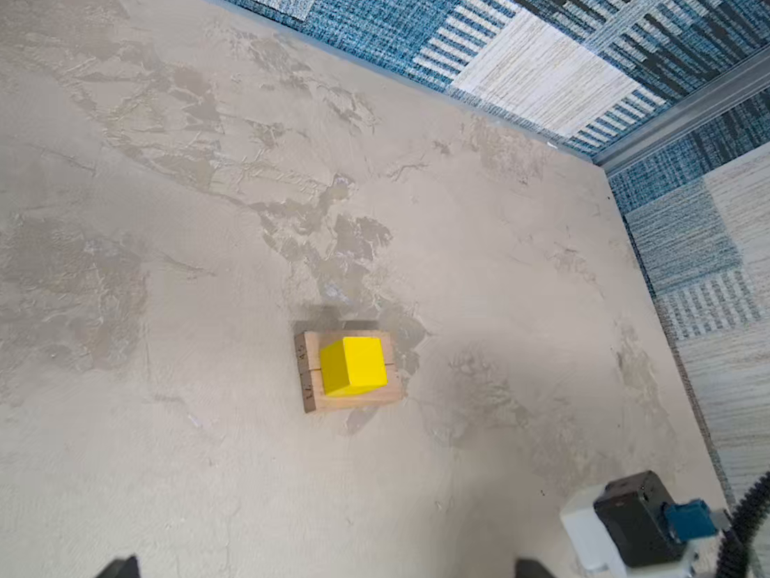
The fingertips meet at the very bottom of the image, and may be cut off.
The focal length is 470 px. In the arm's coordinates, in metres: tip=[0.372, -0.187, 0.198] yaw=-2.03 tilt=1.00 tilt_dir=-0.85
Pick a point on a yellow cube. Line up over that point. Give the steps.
Yellow cube: at (350, 360)
Spot straight below the gripper: (134, 522)
Gap right in the image ≈ 0.106 m
Gap up in the image ≈ 0.083 m
Image right, in the arm's axes = (cos(yaw), sin(yaw)) = (cos(-2.03), sin(-2.03)) = (-0.443, -0.896)
Image up, in the arm's axes = (-sin(yaw), cos(yaw)) = (0.896, -0.443)
Move = gap right × image right + gap up × image up = 0.106 × (-0.443, -0.896) + 0.083 × (0.896, -0.443) = (0.027, -0.132) m
Target = tip + move = (0.372, -0.187) + (0.027, -0.132) = (0.399, -0.319) m
Distance to move = √(0.027² + (-0.132)²) = 0.135 m
Lined up before the move (within 0.02 m)? 0.135 ≥ 0.02, so no
